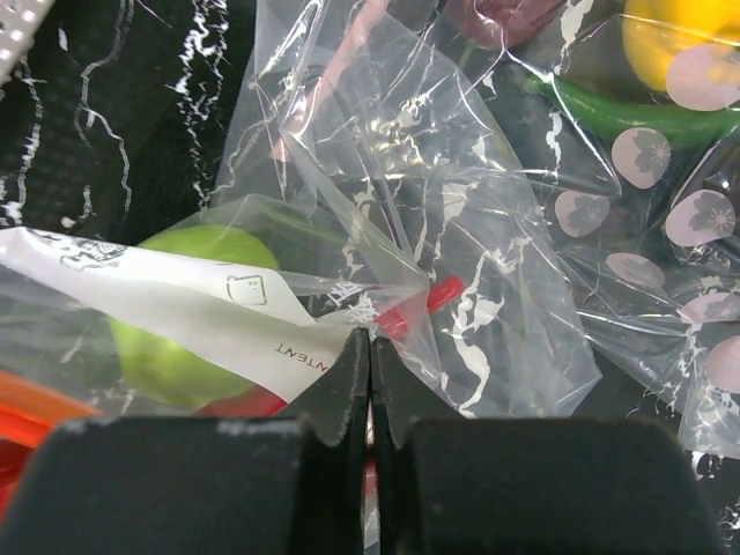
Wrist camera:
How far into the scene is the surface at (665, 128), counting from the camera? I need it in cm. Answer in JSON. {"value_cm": 17.9}
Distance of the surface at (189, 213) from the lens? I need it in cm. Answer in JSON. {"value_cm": 24.4}
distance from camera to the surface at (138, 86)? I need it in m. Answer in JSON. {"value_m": 0.237}
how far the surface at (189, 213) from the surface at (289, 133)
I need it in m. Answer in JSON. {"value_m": 0.069}
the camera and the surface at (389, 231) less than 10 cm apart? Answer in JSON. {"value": false}
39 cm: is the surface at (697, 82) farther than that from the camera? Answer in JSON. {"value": false}
